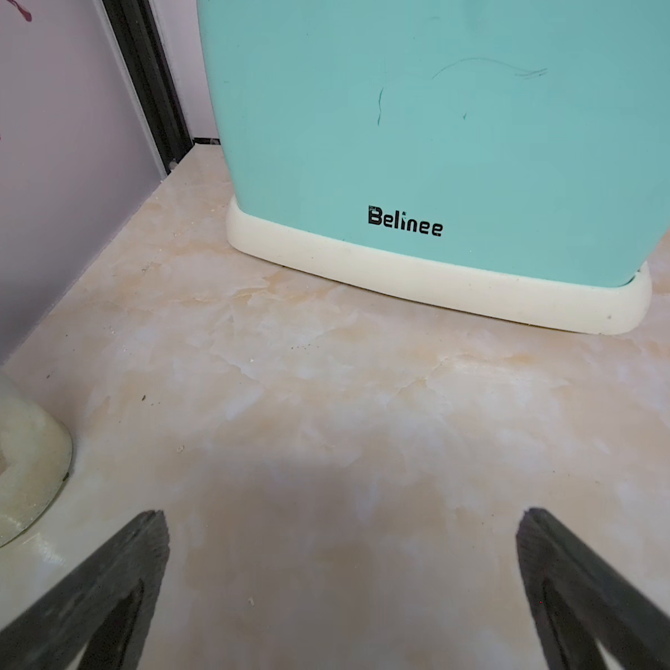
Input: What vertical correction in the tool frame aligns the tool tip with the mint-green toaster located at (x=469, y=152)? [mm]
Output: The gripper should go 75 millimeters up.
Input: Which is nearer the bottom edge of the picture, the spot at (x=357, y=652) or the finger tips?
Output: The spot at (x=357, y=652) is nearer the bottom of the picture than the finger tips.
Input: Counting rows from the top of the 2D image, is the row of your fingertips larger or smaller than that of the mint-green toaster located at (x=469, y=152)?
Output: The row number is larger for the fingertips.
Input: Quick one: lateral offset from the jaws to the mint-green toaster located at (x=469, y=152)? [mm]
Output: Just about 61 millimeters right.
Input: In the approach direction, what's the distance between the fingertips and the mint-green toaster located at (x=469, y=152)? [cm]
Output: Looks like 12.5 centimeters.
